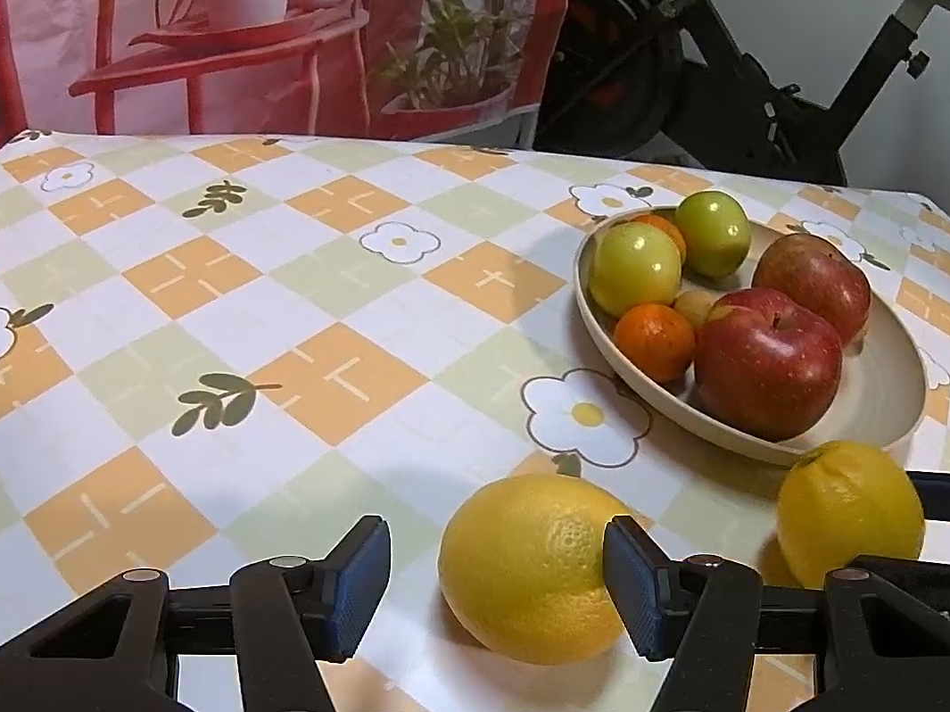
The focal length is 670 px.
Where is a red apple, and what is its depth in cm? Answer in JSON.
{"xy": [764, 361], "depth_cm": 24.0}
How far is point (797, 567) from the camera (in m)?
0.210
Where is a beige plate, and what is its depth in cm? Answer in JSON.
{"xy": [879, 401], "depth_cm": 30.6}
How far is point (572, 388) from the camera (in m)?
0.293
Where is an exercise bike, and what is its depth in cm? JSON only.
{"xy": [621, 83], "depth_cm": 129.4}
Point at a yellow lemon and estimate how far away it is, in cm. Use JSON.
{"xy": [522, 550], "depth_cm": 16.5}
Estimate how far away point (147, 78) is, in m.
0.666
